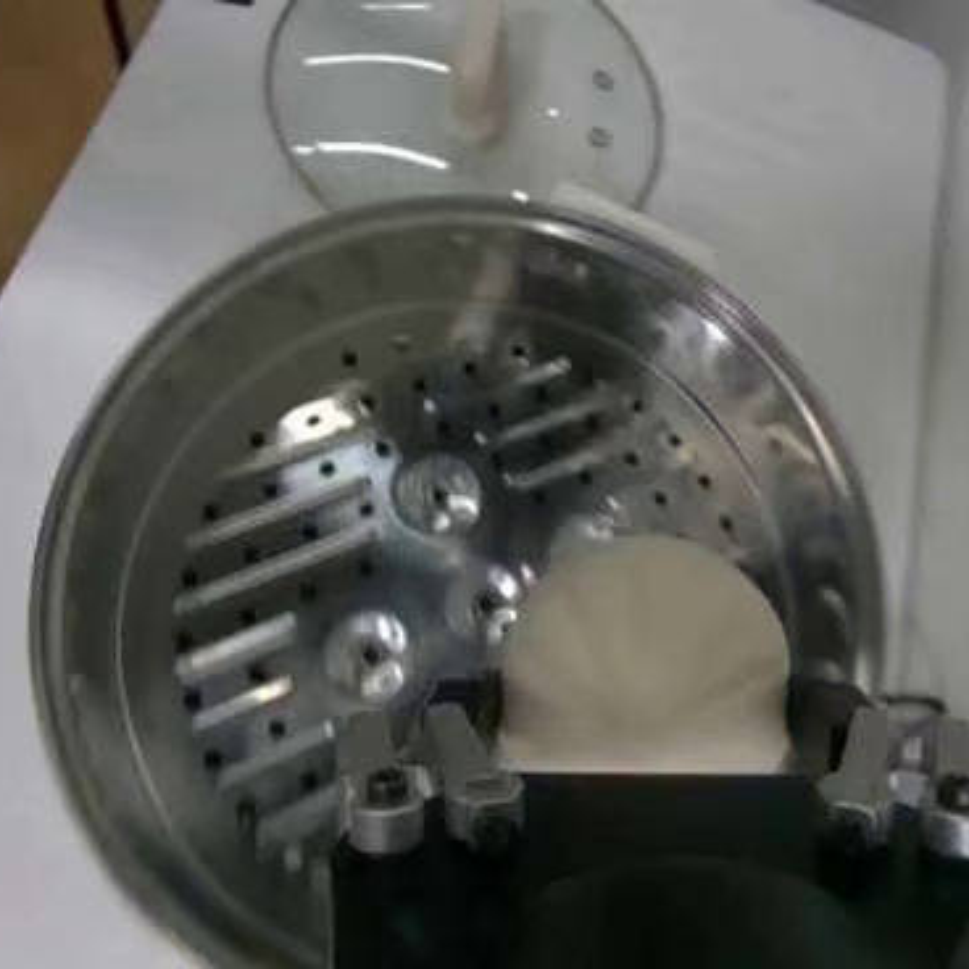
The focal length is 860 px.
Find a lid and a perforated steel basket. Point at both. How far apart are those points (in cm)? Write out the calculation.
Lid: pixel (438, 96), depth ≈ 61.4 cm
Perforated steel basket: pixel (454, 388), depth ≈ 39.5 cm
Gap across the image ≈ 24.0 cm
Depth gap = 61.4 − 39.5 = 21.9 cm
Total distance = √(gap across the image² + depth gap²) = √(24.0² + 21.9²) = 32.5 cm
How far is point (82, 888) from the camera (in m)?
0.423
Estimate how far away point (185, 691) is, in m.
0.332
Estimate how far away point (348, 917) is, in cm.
13.2
